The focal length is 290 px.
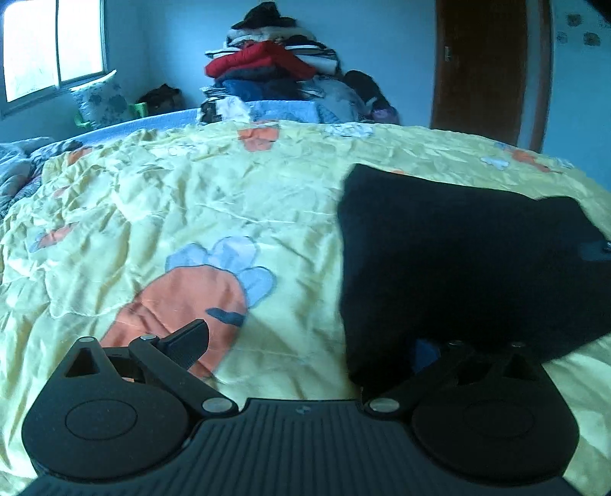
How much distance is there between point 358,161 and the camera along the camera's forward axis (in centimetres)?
38.4

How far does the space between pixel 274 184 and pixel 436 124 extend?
228.7 cm

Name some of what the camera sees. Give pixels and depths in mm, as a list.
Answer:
- carrot-print bedspread (153, 210): 281 mm

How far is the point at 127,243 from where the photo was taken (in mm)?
236

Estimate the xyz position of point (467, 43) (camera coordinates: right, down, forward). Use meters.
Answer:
(1.328, -1.718, 1.506)

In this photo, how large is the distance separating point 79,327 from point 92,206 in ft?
0.788

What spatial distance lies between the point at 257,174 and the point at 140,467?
34.6cm

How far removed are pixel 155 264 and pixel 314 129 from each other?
44.2 centimetres

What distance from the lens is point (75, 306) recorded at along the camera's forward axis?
17.0 centimetres

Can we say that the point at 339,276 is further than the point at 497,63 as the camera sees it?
No

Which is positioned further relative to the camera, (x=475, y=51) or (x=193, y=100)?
(x=193, y=100)

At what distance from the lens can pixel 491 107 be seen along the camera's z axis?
1776 millimetres

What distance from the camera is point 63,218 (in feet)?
0.951

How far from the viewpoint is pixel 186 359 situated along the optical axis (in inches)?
4.37

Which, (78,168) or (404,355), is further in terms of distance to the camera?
(78,168)

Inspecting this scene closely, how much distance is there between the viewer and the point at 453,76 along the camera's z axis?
172.6 centimetres

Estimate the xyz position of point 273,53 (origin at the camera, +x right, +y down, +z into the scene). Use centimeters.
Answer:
(-17.7, -120.1, 136.6)

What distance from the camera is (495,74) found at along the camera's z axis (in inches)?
62.52
